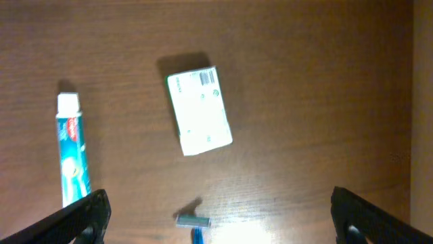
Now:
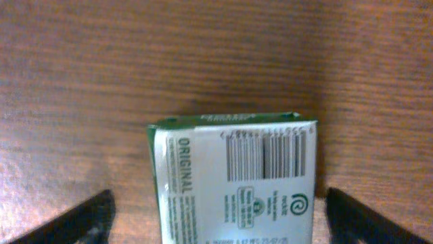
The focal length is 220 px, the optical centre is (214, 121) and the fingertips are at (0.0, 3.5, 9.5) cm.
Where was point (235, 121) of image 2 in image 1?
[191, 72]
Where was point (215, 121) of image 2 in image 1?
[185, 72]
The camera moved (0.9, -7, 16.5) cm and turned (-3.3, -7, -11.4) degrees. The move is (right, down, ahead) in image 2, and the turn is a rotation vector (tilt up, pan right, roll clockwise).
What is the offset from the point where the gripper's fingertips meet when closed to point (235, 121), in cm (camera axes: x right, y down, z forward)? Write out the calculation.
In image 1: (191, 72)
Lens distortion: small
Without the rotation = (191, 72) rotated by (3.3, 7, 11.4) degrees = (229, 58)
Parallax in y = 58 − 121 = -63 px
Pixels from centre = 58 − 121 = -63 px
Depth = (focal length × move down − pixels from centre × move ahead) ÷ parallax = (220 × (-7) − (-63) × 16.5) ÷ (-63) = (-1540 − (-1039.5)) ÷ (-63) = -500.5 ÷ (-63) = 7.9 cm
Right of the camera = (x − centre x) × depth ÷ focal length = (235 − 214) × 7.9 ÷ 220 = 0.8 cm
Down from the camera = (y − centre y) × depth ÷ focal length = (121 − 121) × 7.9 ÷ 220 = 0.0 cm
From the fingertips = (right, down, depth) − fingertips = (0.8, 0.0, 7.9) − (0.0, 3.5, 9.5) = (0.8, -3.5, -1.6) cm
Between the fingers? no
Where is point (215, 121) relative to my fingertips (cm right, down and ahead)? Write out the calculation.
In image 1: (185, 72)
Lens distortion: small
Without the rotation = (185, 72) rotated by (3.3, 7, 11.4) degrees = (223, 57)
Parallax in y = 57 − 121 = -64 px
Pixels from centre = 57 − 121 = -64 px
Depth = (focal length × move down − pixels from centre × move ahead) ÷ parallax = (220 × (-7) − (-64) × 16.5) ÷ (-64) = (-1540 − (-1056)) ÷ (-64) = -484 ÷ (-64) = 7.6 cm
Right of the camera = (x − centre x) × depth ÷ focal length = (215 − 214) × 7.6 ÷ 220 = 0.0 cm
Down from the camera = (y − centre y) × depth ÷ focal length = (121 − 121) × 7.6 ÷ 220 = 0.0 cm
From the fingertips = (right, down, depth) − fingertips = (0.0, 0.0, 7.6) − (0.0, 3.5, 9.5) = (0.0, -3.5, -1.9) cm
Between the fingers? no
